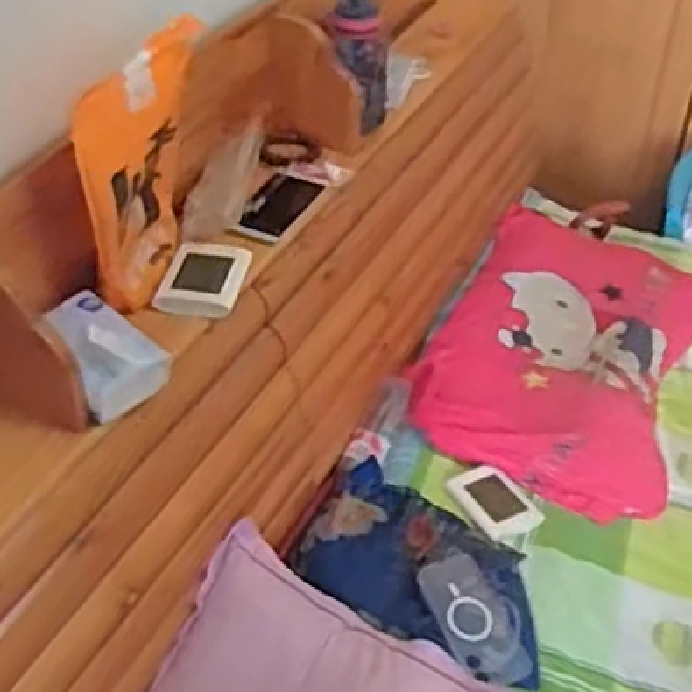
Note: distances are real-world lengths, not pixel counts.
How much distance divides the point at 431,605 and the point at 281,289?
434 millimetres

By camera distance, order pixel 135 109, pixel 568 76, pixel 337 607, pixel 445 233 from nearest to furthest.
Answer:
pixel 135 109, pixel 337 607, pixel 445 233, pixel 568 76

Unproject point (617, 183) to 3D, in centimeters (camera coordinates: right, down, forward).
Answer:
(61.2, -37.2, 239.0)

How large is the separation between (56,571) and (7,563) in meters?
0.069

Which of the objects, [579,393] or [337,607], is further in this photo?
[579,393]

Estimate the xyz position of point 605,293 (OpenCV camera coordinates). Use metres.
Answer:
(0.439, -0.090, 1.797)

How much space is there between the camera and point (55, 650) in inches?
38.85

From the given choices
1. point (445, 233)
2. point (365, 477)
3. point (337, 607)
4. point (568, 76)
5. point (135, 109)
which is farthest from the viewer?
point (568, 76)

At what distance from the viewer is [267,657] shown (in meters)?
1.145

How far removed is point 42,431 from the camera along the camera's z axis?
1.004m

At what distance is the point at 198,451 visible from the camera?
1167 mm

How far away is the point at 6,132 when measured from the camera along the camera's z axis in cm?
110.9

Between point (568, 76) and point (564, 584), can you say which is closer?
point (564, 584)

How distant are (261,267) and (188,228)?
0.104 m

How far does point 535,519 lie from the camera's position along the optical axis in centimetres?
145.9

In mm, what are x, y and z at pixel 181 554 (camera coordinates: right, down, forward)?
(-189, 237, 1149)

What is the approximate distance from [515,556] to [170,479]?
535 millimetres

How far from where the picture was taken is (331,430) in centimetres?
144.4

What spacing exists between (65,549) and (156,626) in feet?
0.583

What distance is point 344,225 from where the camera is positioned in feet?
4.613

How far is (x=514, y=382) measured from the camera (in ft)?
5.156

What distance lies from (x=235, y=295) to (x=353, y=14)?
1.453 feet

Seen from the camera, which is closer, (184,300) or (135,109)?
(135,109)
